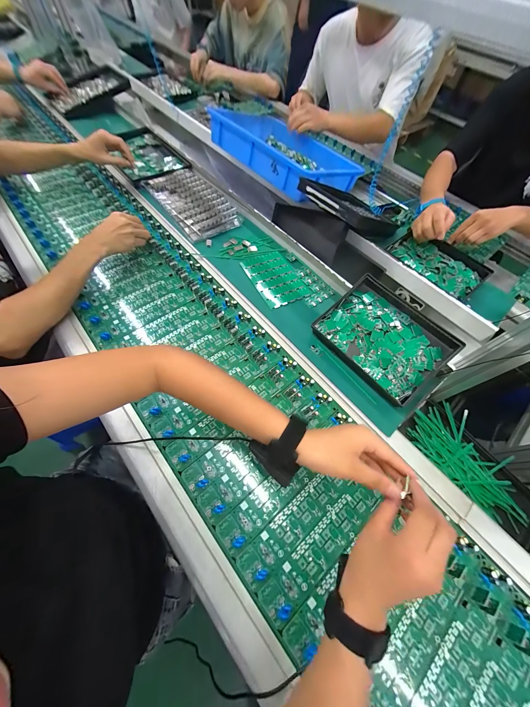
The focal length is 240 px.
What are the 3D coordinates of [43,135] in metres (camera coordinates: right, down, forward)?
(-0.834, -0.820, 0.920)

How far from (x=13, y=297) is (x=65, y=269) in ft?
0.325

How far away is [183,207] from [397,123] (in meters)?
0.880

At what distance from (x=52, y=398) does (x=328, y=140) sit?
1.334 m

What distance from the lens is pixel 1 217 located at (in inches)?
26.03

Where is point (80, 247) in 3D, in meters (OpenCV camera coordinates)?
(-0.387, -0.222, 0.514)

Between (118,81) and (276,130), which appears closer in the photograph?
(276,130)

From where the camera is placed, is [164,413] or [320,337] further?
[320,337]

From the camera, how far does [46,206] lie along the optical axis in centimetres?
70.4

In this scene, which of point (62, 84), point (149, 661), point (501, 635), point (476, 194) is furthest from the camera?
point (62, 84)

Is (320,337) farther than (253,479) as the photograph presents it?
Yes

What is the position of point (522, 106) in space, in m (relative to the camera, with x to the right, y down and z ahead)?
(0.716, -0.686, 0.679)

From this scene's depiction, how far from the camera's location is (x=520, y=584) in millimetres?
344

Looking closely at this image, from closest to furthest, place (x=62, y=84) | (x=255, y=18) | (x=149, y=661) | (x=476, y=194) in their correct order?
(x=149, y=661) < (x=476, y=194) < (x=62, y=84) < (x=255, y=18)

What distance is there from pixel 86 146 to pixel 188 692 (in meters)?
1.274

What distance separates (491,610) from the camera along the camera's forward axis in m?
0.324

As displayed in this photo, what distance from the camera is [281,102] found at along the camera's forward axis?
4.042 ft

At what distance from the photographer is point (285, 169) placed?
656 mm

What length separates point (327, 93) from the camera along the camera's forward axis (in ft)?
3.501

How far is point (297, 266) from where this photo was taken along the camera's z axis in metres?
0.632

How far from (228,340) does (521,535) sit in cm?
68.2

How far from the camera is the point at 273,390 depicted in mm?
470

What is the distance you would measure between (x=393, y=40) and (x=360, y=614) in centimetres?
140.4
